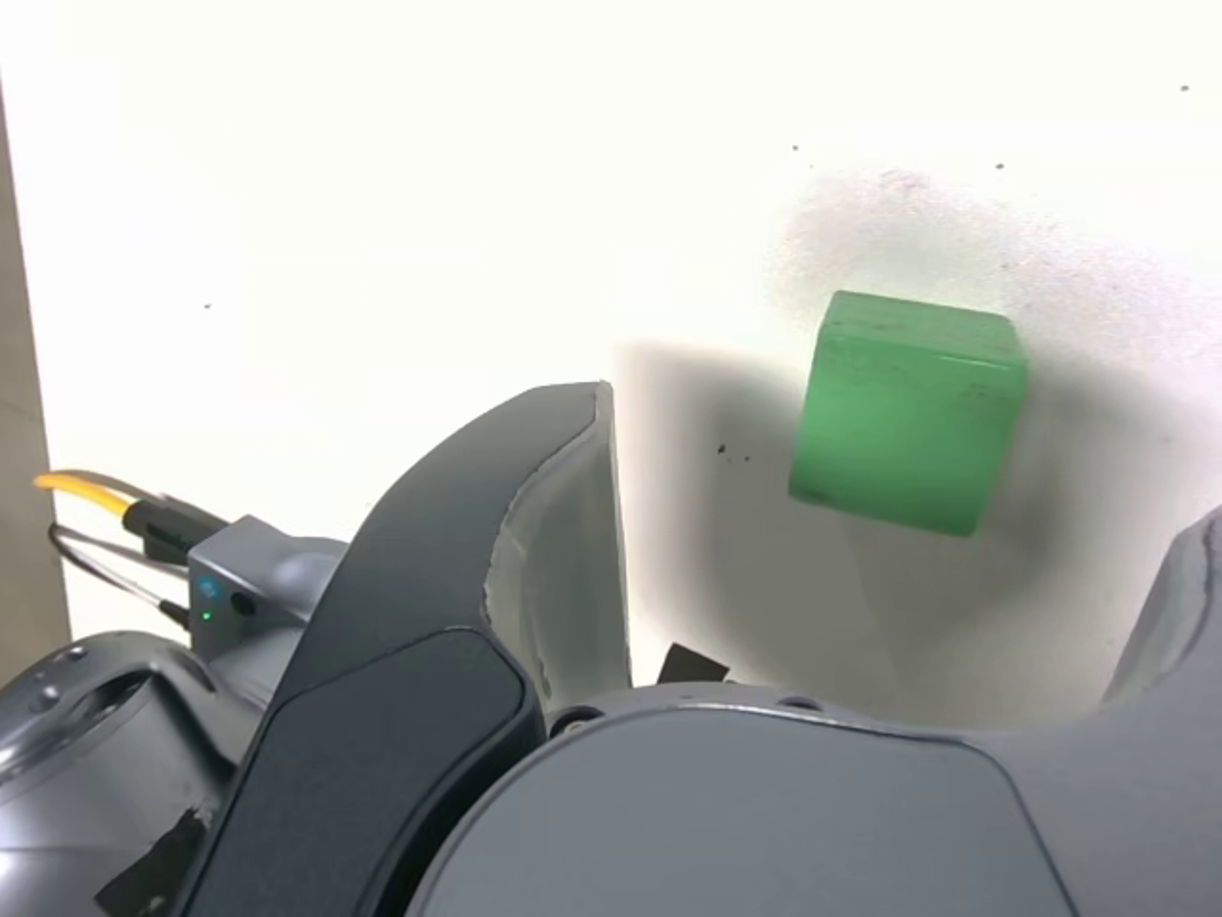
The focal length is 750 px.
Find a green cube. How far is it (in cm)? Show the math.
Position in the image: (907, 417)
Edge pixels: (807, 387), (1010, 433)
Size in the image = √((1010 − 807)² + (433 − 387)²) = 208 px
Real size ≈ 4.0 cm
Depth = focal length × real size / size in the image = 750 × 4.0 / 208 = 14.4 cm
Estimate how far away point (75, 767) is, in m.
0.192
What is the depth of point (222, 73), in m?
0.218
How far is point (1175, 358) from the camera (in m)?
0.164
